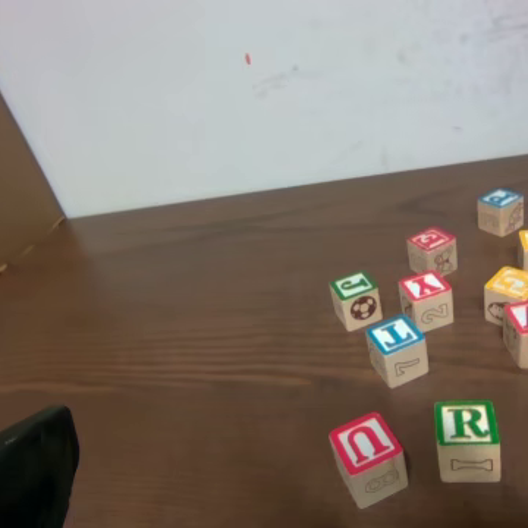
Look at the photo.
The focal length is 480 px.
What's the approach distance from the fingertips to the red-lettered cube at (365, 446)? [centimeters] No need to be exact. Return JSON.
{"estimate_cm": 11}
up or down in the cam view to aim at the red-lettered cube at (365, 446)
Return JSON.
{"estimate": "down"}
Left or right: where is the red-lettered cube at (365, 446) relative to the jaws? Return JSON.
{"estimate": "right"}
